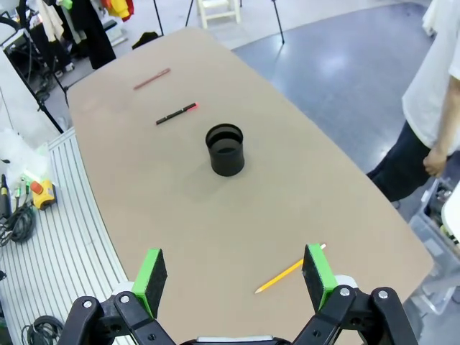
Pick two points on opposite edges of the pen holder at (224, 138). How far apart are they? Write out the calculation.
Actual size: about 12.2 cm
Edges: (223, 123), (226, 176)
Size in the image = sqrt((226 - 223)^2 + (176 - 123)^2) = 53 px
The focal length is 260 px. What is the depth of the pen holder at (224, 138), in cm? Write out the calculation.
Distance = focal length * actual size / size in the image = 260 * 12.2 / 53 = 59.8 cm
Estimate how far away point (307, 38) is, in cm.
238.7
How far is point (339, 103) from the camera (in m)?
1.937
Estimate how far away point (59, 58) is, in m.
2.264
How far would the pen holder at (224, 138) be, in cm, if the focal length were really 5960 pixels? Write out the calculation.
Distance = focal length * actual size / size in the image = 5960 * 12.2 / 53 = 1371.9 cm
